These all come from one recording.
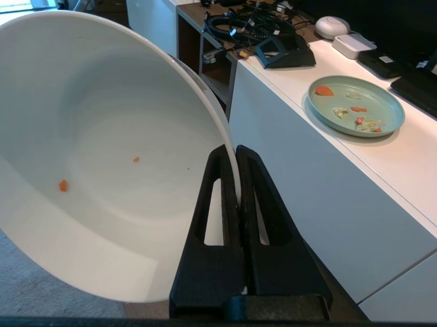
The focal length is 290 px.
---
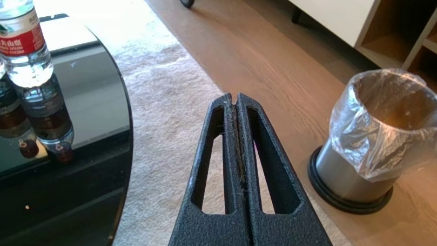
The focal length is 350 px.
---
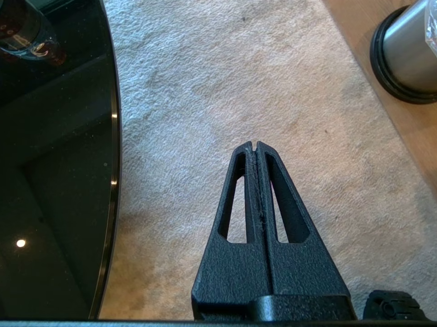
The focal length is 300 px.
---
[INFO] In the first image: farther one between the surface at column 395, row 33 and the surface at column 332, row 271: The surface at column 395, row 33
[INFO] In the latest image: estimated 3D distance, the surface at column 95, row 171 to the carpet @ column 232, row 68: 21 in
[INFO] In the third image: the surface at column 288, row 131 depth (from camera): 26 in
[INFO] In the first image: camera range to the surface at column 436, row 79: 28 in
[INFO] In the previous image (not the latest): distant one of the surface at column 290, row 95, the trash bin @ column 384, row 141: The surface at column 290, row 95
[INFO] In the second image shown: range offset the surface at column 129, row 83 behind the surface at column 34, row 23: 30 in
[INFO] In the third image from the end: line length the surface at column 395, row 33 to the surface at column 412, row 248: 24 in
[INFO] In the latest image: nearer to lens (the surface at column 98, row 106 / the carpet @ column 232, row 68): The surface at column 98, row 106
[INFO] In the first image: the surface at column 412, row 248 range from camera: 20 in
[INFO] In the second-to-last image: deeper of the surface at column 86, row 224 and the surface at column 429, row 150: The surface at column 429, row 150
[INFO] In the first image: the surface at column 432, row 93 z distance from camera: 27 in
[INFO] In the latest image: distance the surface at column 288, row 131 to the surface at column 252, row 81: 5 in
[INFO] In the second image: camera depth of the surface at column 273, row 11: 64 in
